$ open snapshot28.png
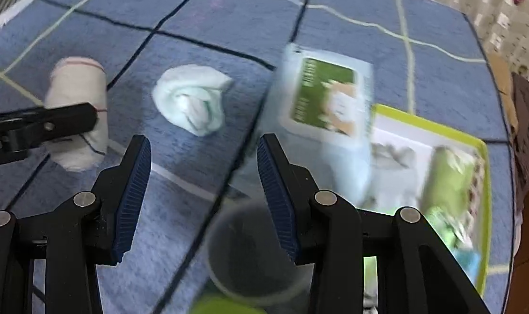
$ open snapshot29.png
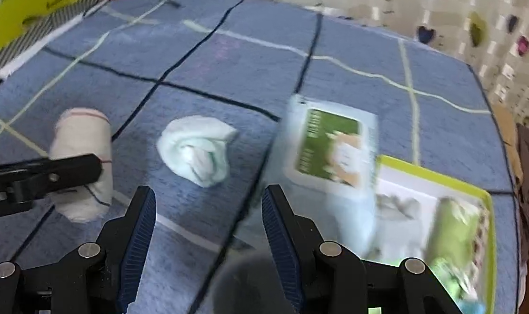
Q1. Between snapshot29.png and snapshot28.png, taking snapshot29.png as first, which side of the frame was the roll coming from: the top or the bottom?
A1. the bottom

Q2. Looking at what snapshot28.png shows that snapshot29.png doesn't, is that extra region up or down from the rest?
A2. down

